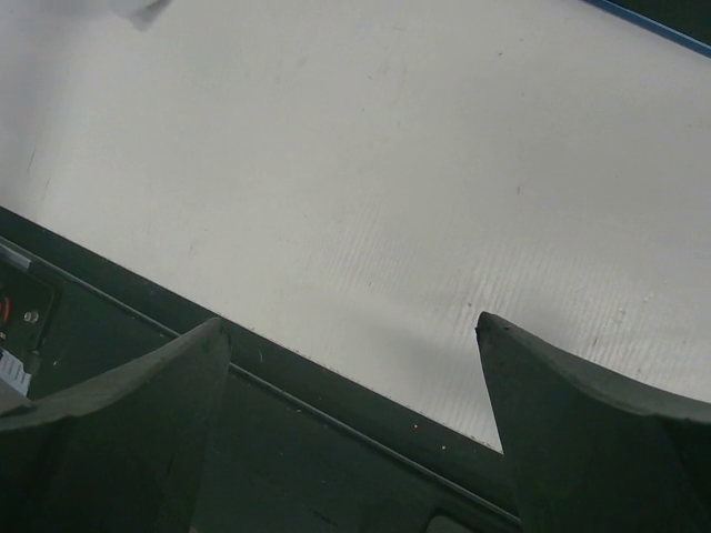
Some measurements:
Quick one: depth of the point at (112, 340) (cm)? That's 40.8 centimetres.
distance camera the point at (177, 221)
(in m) About 0.398 metres from the camera.
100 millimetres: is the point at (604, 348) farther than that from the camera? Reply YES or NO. YES
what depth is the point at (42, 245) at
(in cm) It's about 46.6 centimetres away.
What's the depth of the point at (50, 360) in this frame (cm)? The depth is 43.2 centimetres.
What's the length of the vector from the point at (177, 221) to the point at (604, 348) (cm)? My estimate is 35.7 centimetres.
